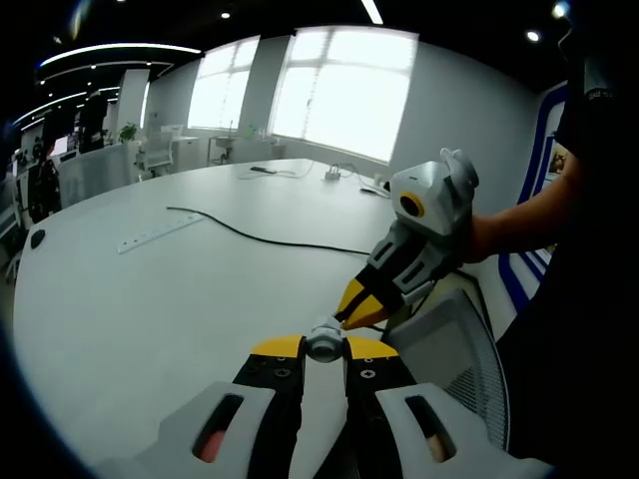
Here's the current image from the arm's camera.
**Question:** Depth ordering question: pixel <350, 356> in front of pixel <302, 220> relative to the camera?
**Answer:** yes

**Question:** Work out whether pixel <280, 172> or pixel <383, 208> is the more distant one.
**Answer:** Comparing pixel <383, 208> and pixel <280, 172>, the more distant object is pixel <280, 172>.

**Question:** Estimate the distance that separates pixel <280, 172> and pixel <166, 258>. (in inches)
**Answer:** In the real scene, pixel <280, 172> and pixel <166, 258> are separated by 42.2 in, point to point.

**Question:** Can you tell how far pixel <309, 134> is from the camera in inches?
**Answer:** Along the camera's viewing axis, pixel <309, 134> is 104.0 in out.

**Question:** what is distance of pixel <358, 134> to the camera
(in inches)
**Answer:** From where the picture was taken, pixel <358, 134> is about 92.9 in away.

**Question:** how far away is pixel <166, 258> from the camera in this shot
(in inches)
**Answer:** Pixel <166, 258> has a depth from the camera of 15.2 in.

